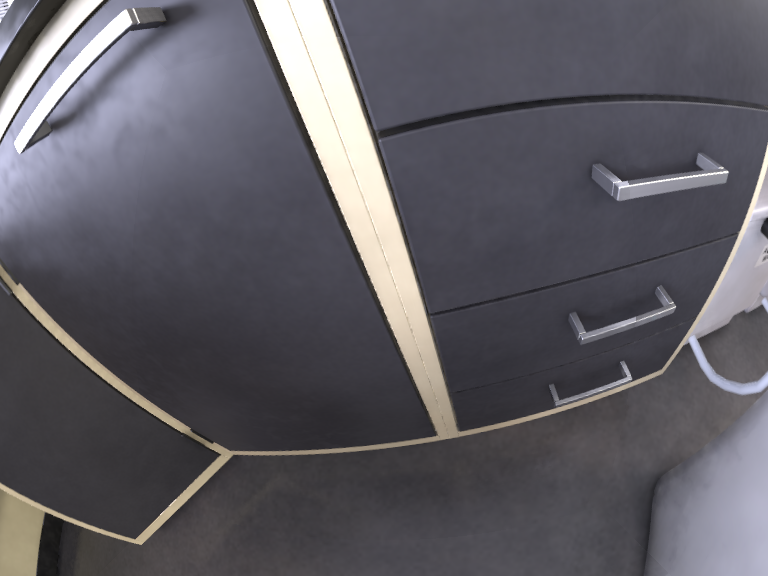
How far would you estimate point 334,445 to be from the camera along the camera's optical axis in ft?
1.82

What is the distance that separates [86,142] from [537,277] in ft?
1.30

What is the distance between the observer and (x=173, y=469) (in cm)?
52.1

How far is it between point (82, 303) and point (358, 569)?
0.68m

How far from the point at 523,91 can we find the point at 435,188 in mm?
88

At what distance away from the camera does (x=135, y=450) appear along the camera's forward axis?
0.45m

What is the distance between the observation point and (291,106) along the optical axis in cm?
16.5

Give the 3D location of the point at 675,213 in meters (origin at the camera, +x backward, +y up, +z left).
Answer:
(-0.215, 0.072, -0.283)

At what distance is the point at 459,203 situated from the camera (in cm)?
21.5

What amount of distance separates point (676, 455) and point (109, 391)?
1.13 m

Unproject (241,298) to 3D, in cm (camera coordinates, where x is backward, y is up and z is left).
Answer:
(-27.2, -1.0, 12.9)

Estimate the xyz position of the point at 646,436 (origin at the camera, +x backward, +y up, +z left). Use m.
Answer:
(-0.485, -0.326, -0.576)

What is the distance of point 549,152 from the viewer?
18.6 cm

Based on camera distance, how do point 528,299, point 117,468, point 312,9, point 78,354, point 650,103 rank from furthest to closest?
point 117,468 > point 78,354 > point 528,299 > point 650,103 > point 312,9

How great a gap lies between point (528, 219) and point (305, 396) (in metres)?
0.34

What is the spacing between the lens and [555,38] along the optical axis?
0.13 metres

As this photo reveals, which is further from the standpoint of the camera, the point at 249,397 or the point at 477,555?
the point at 477,555

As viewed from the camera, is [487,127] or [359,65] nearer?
[359,65]

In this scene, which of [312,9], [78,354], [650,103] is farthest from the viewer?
[78,354]

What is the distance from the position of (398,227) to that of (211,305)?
19.1cm

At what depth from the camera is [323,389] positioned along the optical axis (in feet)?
1.28

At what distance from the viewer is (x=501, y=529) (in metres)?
0.48

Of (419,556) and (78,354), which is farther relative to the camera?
(419,556)
